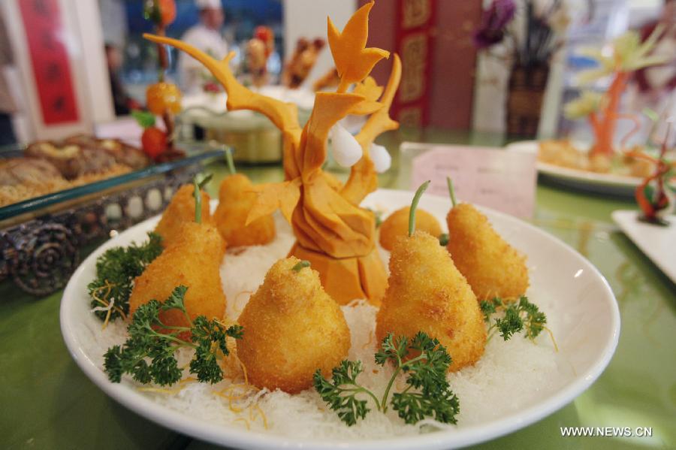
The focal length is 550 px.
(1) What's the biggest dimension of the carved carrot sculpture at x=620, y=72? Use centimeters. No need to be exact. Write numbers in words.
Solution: Seventeen centimetres
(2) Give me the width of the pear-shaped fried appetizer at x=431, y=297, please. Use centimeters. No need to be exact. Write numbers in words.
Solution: Five centimetres
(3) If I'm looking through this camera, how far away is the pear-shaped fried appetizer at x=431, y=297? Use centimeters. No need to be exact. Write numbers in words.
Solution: Twenty-nine centimetres
